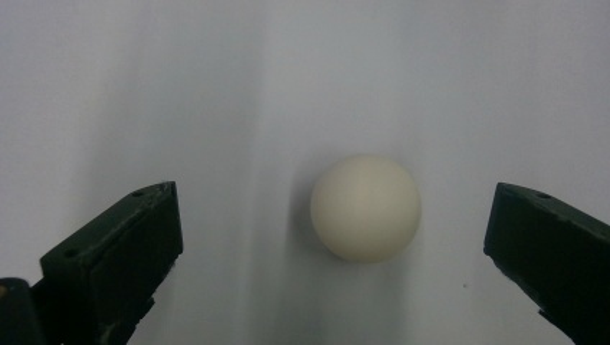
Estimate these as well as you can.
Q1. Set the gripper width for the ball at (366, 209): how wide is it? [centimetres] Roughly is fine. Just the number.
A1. 4

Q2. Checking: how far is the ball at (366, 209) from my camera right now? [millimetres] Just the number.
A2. 102

